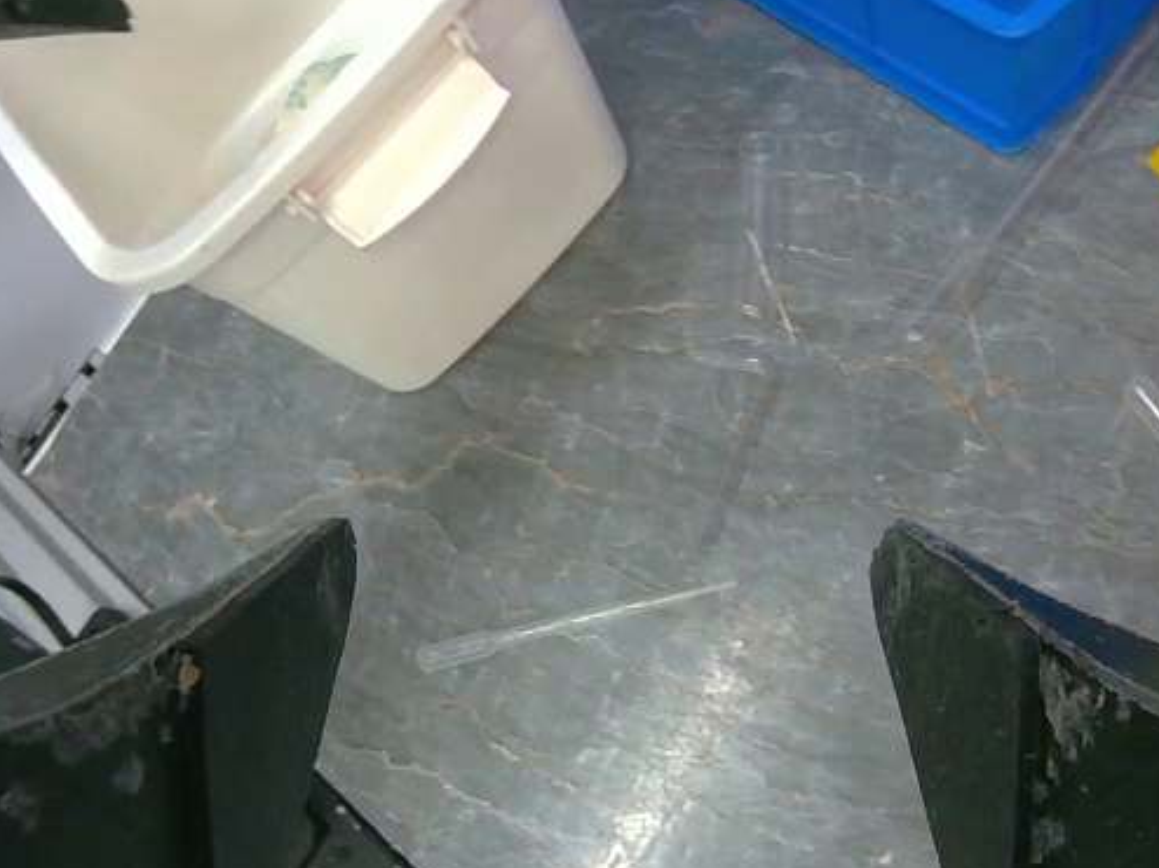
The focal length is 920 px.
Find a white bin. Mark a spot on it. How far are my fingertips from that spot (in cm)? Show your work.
Where the fingertips would meet: at (609, 543), depth ≈ 14.9 cm
White bin: at (378, 231), depth ≈ 34.2 cm
Ahead = object depth − fingertip depth = 34.2 − 14.9 = 19.3 cm
Right of the fingertips ≈ -8.9 cm
Down from the fingertips ≈ -9.3 cm
Distance = √(ahead² + right² + down²) = √(19.3² + (-8.9)² + (-9.3)²) = 23.2 cm
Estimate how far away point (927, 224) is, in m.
0.421
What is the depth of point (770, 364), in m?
0.425
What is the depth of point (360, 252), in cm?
38.3
